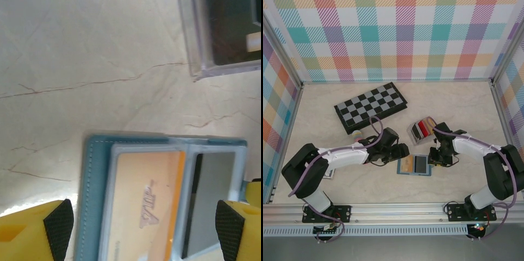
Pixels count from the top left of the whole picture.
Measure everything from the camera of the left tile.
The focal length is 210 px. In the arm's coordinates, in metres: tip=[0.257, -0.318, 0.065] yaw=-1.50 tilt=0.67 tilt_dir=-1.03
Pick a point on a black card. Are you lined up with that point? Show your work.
Black card: pixel (232, 27)
Where the gripper would land, going straight down: (100, 179)
Error right in the image: about 0.085 m
Error up in the image: about 0.093 m
Image right, in the arm's axes = (cos(yaw), sin(yaw)) = (cos(-1.50), sin(-1.50)) = (0.071, -0.997)
Image up, in the arm's axes = (-sin(yaw), cos(yaw)) = (0.997, 0.071)
Move = error right * image right + error up * image up = 0.085 * (0.071, -0.997) + 0.093 * (0.997, 0.071) = (0.099, -0.078) m
New position = tip + move = (0.257, -0.318) + (0.099, -0.078) = (0.356, -0.396) m
Length of the move = sqrt(0.099^2 + (-0.078)^2) = 0.126 m
Lined up (within 0.02 m)? 0.126 >= 0.02, so no
